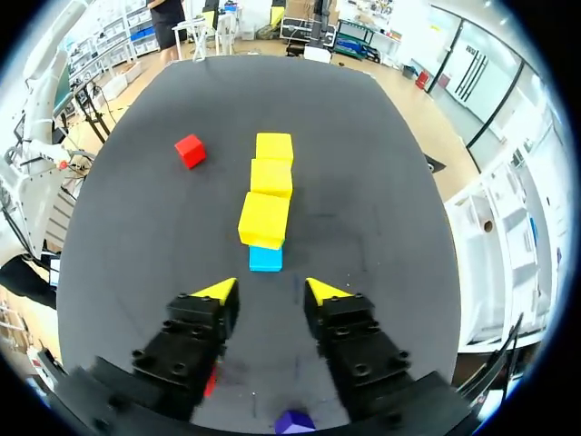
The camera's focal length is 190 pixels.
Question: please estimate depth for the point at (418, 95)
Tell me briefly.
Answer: Looks like 218.6 cm.

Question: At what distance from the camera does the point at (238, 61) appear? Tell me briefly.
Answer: That's 40.8 cm.

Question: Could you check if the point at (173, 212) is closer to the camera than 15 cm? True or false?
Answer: false

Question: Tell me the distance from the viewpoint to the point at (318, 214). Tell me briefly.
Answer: Its depth is about 22.4 cm.

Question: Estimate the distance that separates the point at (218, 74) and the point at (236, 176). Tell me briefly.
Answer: Just about 32.9 cm.

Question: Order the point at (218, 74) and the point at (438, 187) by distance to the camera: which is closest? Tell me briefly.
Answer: The point at (218, 74) is closer to the camera.

